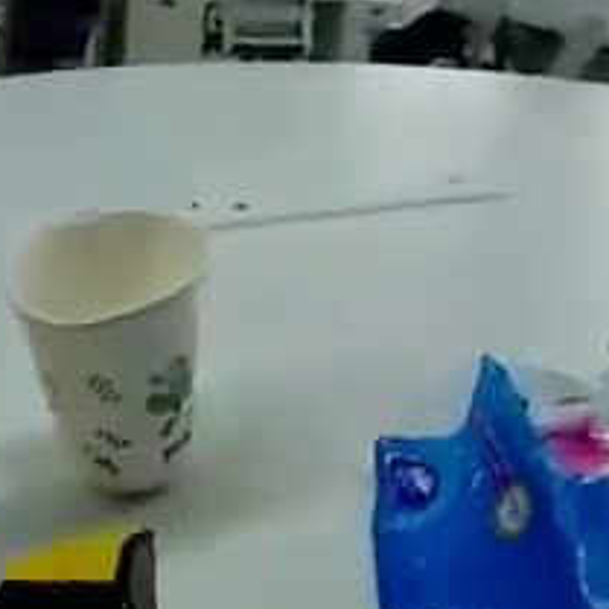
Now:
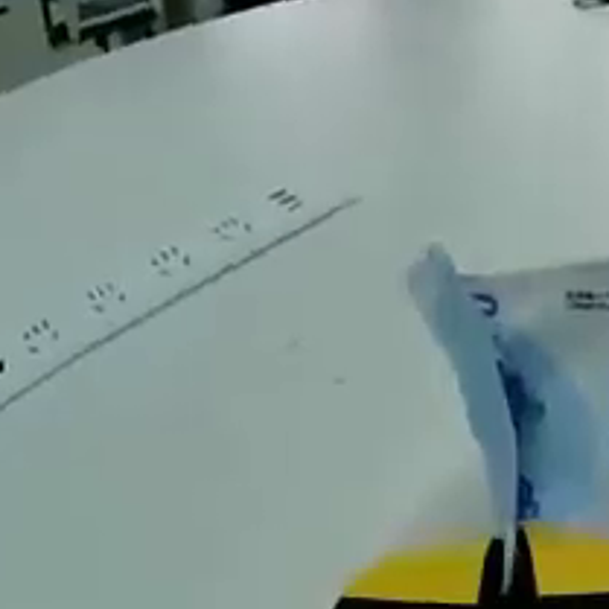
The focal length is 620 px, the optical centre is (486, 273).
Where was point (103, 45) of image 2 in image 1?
[249, 61]
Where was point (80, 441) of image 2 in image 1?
[309, 252]
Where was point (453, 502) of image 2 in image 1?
[546, 330]
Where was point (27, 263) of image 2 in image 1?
[259, 165]
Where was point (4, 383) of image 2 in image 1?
[247, 215]
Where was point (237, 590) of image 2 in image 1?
[411, 331]
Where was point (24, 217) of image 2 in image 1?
[251, 140]
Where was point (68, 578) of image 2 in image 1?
[294, 305]
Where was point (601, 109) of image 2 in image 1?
out of view
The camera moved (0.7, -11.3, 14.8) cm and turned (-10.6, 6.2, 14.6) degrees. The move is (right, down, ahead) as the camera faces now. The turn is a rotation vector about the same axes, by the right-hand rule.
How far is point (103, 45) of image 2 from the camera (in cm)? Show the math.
Same point in image 1: (249, 61)
Lens distortion: too large to triangulate
Estimated depth ≈ 239.6 cm
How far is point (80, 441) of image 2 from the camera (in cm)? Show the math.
Same point in image 1: (309, 252)
Lens distortion: too large to triangulate
Estimated depth ≈ 20.1 cm
